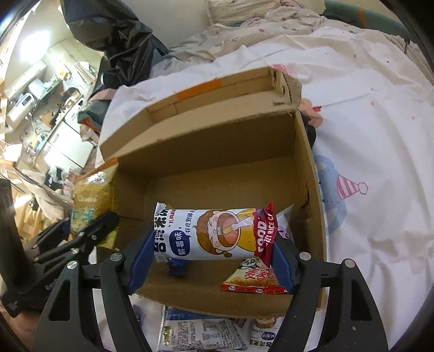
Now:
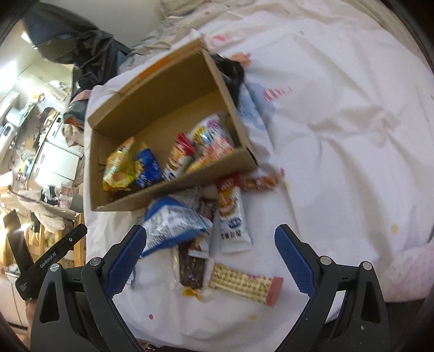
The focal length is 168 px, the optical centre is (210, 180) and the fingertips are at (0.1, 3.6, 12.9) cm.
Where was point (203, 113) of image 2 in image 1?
[260, 187]
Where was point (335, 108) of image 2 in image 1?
[400, 227]
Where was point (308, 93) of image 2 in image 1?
[382, 197]
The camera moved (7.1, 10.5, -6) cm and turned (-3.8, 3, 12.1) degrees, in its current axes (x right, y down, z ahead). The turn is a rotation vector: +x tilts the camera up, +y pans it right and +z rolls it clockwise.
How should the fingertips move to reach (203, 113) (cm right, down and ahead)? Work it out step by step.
In image 1: (260, 187)
Lens distortion: too large to triangulate
Depth by eye ≈ 29.3 cm
Right of the camera ≈ -1.3 cm
Down from the camera ≈ -12.5 cm
From the fingertips = (right, down, depth) - fingertips = (-1.3, -12.5, 29.3) - (0.1, 3.6, 12.9) = (-1.4, -16.1, 16.4) cm
Would the fingertips close on that exact spot? no
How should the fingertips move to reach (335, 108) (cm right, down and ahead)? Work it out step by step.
In image 1: (400, 227)
Lens distortion: too large to triangulate
Depth by eye ≈ 17.6 cm
Right of the camera ≈ 18.3 cm
Down from the camera ≈ -10.6 cm
From the fingertips = (right, down, depth) - fingertips = (18.3, -10.6, 17.6) - (0.1, 3.6, 12.9) = (18.2, -14.2, 4.7) cm
Would the fingertips close on that exact spot? no
